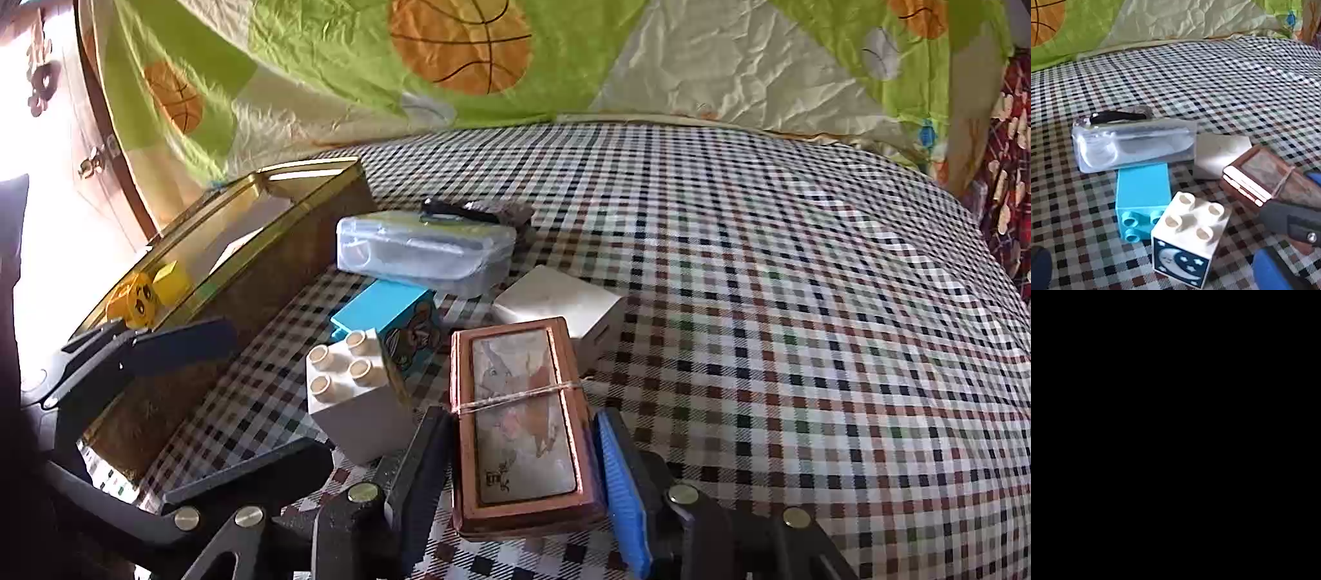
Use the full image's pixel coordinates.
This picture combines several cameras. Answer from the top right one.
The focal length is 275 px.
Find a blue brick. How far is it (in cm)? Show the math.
Position in the image: (1141, 198)
Endpoints: (1143, 165), (1143, 241)
Size in the image = 241 − 165 = 76 px
True size ≈ 4.6 cm
Distance = focal length × true size / size in the image = 275 × 4.6 / 76 = 16.6 cm
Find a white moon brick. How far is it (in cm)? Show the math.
Position in the image: (1189, 240)
Endpoints: (1154, 226), (1216, 249)
Size in the image = √((1216 − 1154)² + (249 − 226)²) = 66 px
True size ≈ 3.1 cm
Distance = focal length × true size / size in the image = 275 × 3.1 / 66 = 12.9 cm
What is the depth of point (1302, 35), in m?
0.536
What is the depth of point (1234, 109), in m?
0.287
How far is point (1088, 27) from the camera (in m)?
0.371
